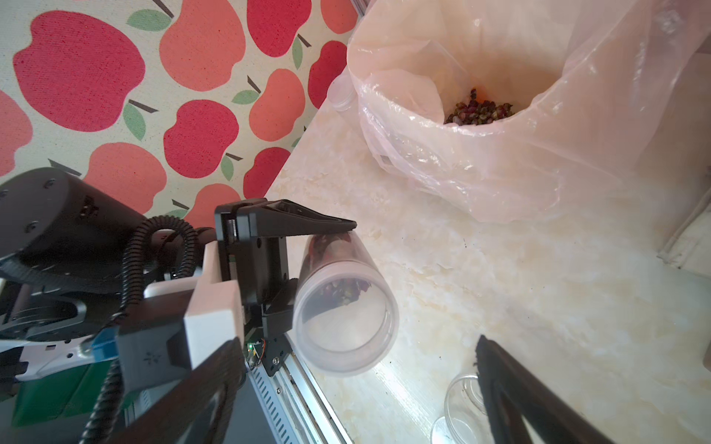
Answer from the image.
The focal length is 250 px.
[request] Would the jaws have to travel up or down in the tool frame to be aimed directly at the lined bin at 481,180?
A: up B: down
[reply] A
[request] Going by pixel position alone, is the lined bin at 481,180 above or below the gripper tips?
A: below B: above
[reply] B
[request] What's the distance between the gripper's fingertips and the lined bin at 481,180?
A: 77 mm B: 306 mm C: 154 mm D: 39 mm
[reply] C
